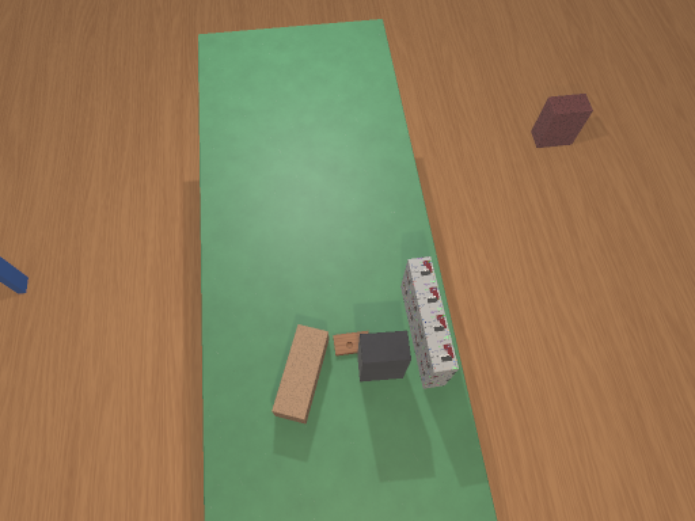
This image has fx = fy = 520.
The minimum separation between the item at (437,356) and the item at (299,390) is 7 inches.
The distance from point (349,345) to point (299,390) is 6 inches.
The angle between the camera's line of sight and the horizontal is 64 degrees.
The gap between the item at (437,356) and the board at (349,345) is 4 inches.
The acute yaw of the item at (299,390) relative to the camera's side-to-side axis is 76 degrees.
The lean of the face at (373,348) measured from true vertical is 90 degrees.
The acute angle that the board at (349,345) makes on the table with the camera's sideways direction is 8 degrees.
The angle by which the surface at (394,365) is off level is 88 degrees.
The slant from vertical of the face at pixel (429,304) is 90 degrees.
